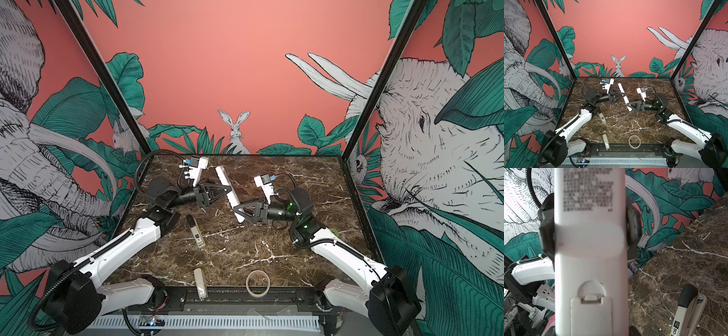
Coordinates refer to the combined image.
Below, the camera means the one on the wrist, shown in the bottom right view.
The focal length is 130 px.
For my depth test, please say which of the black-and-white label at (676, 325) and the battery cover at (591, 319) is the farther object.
The black-and-white label.
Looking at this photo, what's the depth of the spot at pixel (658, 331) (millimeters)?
423 millimeters.
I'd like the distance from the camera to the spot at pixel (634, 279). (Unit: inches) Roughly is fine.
27 inches.
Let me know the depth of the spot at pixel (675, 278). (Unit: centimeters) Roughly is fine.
53 centimeters.
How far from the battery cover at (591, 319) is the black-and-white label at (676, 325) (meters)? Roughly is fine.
0.36 meters.
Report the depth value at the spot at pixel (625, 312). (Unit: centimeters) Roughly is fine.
8 centimeters.
